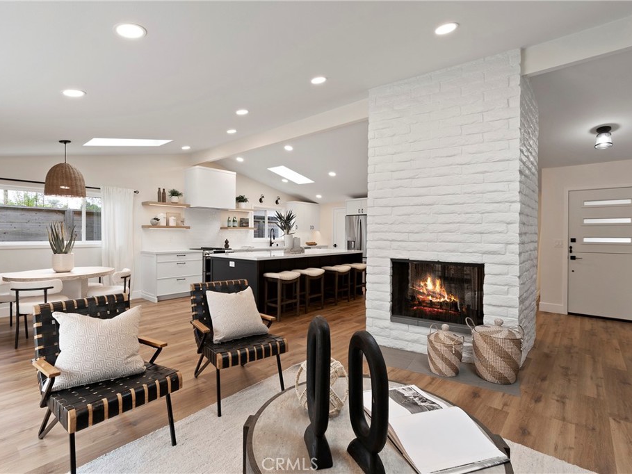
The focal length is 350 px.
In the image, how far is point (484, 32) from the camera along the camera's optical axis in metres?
2.53

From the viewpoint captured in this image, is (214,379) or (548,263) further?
(548,263)

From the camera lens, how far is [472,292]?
3197 mm

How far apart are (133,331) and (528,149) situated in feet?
11.3

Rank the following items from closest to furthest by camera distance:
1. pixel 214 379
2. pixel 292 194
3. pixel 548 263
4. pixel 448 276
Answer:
pixel 214 379
pixel 448 276
pixel 548 263
pixel 292 194

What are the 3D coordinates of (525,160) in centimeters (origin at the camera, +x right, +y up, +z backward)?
(179, 65, -304)

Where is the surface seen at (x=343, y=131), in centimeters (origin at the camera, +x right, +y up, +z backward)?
(43, 165, -547)

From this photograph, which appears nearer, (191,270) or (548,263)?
(548,263)

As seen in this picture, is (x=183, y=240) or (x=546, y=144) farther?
(x=183, y=240)

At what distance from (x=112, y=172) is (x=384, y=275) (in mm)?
5010

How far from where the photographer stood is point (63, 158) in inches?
208

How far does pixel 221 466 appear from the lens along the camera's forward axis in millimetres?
1740

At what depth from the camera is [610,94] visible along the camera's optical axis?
3.23 metres

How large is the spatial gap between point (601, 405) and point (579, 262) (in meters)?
3.38

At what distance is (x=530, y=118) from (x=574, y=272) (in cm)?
313

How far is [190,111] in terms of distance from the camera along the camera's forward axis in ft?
12.2

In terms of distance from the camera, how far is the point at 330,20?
7.11 feet

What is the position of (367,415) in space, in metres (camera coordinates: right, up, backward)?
(0.19, -0.67, -1.31)

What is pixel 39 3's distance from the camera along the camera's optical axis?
62.2 inches

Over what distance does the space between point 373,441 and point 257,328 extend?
5.83 ft

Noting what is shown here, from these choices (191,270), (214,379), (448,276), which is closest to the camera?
(214,379)

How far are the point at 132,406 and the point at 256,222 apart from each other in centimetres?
723

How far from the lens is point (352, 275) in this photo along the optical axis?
648 cm
